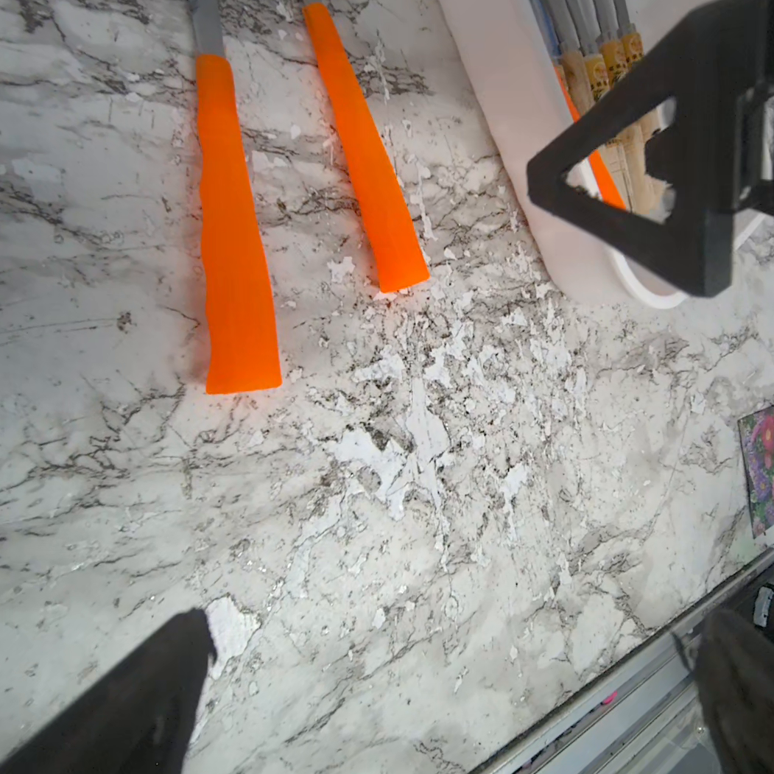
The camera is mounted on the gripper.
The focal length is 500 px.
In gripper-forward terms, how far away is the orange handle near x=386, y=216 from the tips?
20.0cm
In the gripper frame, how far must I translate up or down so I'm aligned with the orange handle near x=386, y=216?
3.0cm up
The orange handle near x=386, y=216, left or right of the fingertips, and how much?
3.0cm to the left
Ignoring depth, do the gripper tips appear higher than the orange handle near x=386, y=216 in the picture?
no
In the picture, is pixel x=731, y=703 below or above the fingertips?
below
